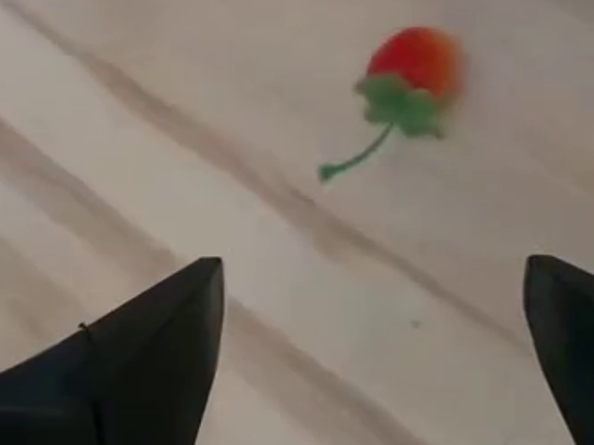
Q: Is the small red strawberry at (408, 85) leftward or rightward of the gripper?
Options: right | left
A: right
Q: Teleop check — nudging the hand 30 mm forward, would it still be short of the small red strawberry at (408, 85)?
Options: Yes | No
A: Yes
